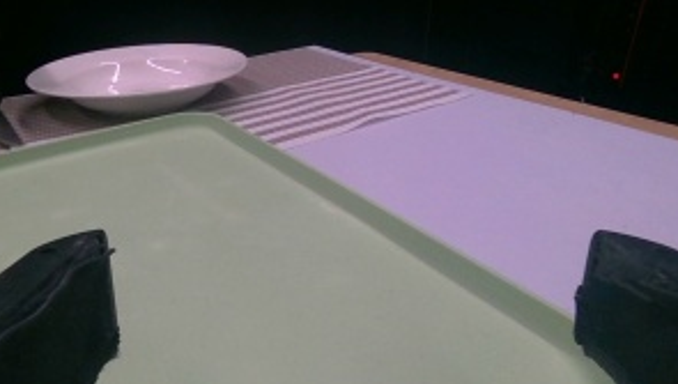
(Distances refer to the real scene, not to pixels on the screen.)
Please compute the straight-line distance between pixel [642, 67] and pixel [394, 318]. That's roughly 1.492 metres.
I need to know: is pixel [162, 192] over 0.15 metres from the camera? Answer yes or no. Yes
distance from pixel [162, 192] to pixel [394, 79]? I'd say 0.335 metres.
What's the depth to pixel [394, 79]? 0.577 metres or so.
Taking 0.088 metres as the threshold, is pixel [394, 318] beyond it from the camera? Answer yes or no. Yes
Which of these two is further from the camera: pixel [366, 295], pixel [102, 201]? Pixel [102, 201] is the more distant one.
Quick one: depth of pixel [168, 49]? Looks like 0.587 metres.
